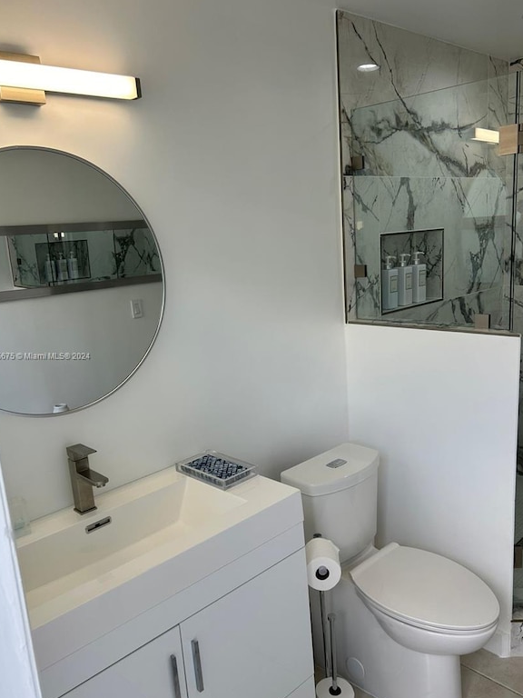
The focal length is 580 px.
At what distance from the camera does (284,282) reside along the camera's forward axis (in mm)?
2234

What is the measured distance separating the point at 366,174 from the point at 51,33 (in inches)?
52.5

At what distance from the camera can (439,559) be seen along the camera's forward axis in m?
2.15

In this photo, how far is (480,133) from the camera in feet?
7.78

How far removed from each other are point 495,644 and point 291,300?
5.19 feet

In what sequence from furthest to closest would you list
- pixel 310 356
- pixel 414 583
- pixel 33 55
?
pixel 310 356, pixel 414 583, pixel 33 55

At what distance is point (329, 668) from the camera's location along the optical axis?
6.91 ft

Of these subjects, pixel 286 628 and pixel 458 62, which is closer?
pixel 286 628

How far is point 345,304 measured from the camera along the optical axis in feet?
8.25

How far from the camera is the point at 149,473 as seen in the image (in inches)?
73.4

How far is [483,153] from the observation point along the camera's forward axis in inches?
94.0

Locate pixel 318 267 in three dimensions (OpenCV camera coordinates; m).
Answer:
(0.23, -0.33, 2.37)

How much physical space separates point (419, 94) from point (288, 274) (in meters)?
1.00

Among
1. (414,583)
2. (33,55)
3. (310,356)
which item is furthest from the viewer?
(310,356)

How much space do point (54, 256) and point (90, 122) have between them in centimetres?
39

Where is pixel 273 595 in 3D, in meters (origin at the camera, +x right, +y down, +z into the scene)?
(0.04, 0.71, 1.65)

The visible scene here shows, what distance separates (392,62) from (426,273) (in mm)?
891

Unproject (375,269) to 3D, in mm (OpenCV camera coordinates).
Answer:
(484, -337, 2453)

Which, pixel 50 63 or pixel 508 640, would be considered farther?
pixel 508 640

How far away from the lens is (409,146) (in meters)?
2.44

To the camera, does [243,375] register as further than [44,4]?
Yes

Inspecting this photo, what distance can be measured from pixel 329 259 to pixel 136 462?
1164 millimetres

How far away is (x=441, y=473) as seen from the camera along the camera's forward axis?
234 cm
